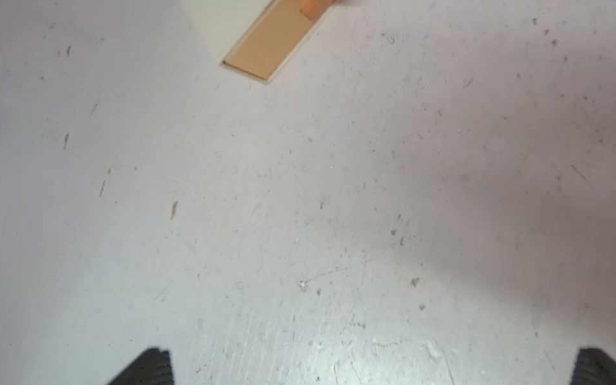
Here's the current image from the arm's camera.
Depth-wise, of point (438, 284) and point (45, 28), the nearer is point (438, 284).
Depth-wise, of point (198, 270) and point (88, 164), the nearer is point (198, 270).
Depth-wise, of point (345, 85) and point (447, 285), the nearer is point (447, 285).
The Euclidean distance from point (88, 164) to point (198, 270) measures 121 millimeters.
